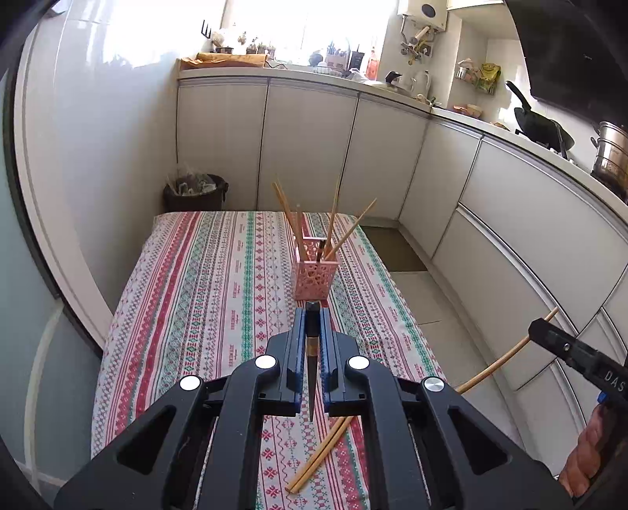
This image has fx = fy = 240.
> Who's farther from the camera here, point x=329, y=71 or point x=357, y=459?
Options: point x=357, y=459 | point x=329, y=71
point x=329, y=71
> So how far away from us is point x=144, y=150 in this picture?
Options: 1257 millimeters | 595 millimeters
595 millimeters
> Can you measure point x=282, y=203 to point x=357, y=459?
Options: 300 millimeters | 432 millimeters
432 millimeters
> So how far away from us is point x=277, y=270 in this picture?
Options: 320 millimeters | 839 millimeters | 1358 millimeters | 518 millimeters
518 millimeters
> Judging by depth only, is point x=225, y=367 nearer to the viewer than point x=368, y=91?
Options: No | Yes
Yes
